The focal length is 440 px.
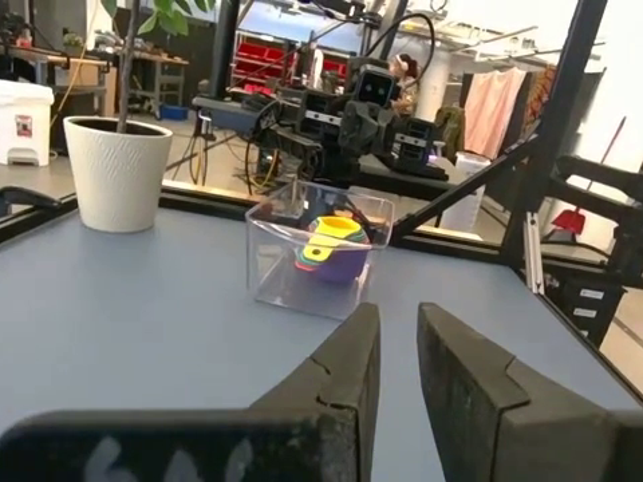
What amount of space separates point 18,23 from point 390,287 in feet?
16.444

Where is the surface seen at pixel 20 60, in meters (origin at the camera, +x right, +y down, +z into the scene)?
(-2.824, -1.699, 4.336)

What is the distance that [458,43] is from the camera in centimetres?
498.7

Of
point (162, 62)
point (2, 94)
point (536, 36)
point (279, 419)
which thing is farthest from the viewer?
point (162, 62)

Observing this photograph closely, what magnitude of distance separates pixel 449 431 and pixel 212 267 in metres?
0.525

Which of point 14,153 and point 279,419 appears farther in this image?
point 14,153

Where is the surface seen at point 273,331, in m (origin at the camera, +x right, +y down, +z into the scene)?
(-0.049, 0.095, 0.458)

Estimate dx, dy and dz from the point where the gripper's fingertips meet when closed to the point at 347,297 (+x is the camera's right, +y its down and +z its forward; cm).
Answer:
(1.1, 4.6, 39.6)

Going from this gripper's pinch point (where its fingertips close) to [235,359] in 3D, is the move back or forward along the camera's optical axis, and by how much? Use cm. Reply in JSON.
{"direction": "forward", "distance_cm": 29.9}

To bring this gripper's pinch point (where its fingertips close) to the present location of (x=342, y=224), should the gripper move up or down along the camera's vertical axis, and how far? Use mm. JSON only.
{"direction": "up", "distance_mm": 43}

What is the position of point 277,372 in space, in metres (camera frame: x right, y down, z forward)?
(-0.039, 0.120, 0.396)

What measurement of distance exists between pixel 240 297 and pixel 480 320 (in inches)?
12.05

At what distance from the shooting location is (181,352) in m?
0.404

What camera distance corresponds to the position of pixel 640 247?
2.492ft

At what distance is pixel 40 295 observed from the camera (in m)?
0.458

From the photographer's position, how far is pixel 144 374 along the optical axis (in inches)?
14.66

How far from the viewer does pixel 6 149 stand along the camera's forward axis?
12.114ft

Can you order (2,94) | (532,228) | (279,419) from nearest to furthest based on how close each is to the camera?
(279,419)
(532,228)
(2,94)

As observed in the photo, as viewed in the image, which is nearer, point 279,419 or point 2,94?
point 279,419

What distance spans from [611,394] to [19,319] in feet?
1.947

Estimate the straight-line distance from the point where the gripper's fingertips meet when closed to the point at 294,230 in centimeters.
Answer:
36.8

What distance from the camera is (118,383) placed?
359mm

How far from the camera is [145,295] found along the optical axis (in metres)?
0.487

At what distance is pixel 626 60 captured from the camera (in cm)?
372.9

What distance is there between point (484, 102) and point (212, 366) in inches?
214.01

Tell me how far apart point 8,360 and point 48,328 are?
0.156 ft
